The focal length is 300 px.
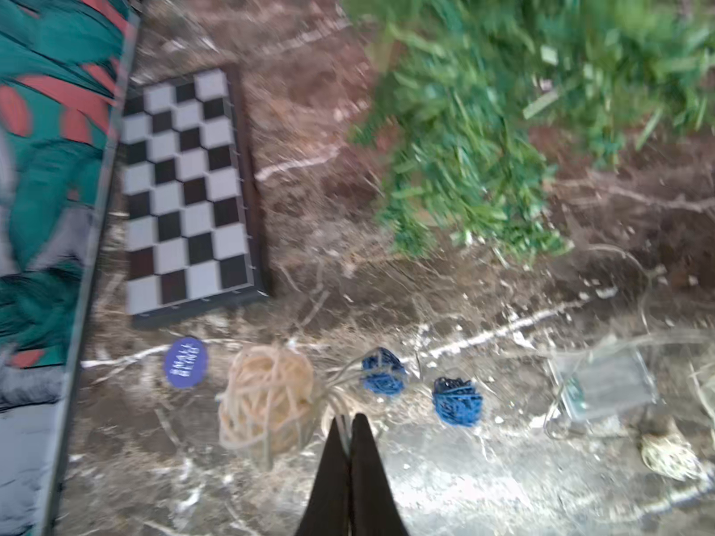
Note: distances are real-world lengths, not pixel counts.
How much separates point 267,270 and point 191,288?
0.248 feet

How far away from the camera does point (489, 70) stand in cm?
12.7

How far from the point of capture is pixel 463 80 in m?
0.130

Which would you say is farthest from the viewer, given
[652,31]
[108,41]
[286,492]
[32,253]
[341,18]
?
[108,41]

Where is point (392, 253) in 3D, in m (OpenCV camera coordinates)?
(0.037, -0.016, 0.331)

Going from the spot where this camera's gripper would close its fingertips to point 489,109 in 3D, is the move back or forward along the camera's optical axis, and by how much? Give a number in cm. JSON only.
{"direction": "forward", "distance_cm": 4.2}

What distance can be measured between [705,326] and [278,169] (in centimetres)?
46.9

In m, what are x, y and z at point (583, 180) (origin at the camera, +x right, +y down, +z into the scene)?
(0.252, -0.092, 0.341)

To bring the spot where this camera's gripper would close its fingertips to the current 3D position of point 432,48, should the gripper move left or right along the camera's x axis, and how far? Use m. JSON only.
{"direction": "right", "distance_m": 0.033}

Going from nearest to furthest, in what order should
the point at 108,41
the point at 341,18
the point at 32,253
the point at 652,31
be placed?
the point at 652,31, the point at 32,253, the point at 341,18, the point at 108,41

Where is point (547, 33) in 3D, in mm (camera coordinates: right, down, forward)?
(72, -83, 114)

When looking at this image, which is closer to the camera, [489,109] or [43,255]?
[489,109]

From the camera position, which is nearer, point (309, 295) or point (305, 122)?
point (309, 295)

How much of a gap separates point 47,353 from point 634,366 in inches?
24.57

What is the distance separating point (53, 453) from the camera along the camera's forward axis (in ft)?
1.119

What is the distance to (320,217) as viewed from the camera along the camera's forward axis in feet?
1.127

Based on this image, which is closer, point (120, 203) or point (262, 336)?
point (262, 336)

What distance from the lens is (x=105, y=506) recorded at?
288 millimetres

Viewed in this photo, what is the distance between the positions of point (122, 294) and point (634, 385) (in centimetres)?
53.4

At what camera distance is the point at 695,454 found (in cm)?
28.1

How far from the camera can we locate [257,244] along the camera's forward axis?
0.310 metres

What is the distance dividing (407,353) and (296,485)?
0.156m

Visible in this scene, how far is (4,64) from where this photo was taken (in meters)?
0.296

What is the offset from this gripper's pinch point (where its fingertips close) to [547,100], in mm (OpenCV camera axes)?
(85, -116, 34)

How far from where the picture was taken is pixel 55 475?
336 millimetres

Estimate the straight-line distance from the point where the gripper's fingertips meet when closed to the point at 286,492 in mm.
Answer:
249

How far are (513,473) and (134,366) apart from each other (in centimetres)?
38.8
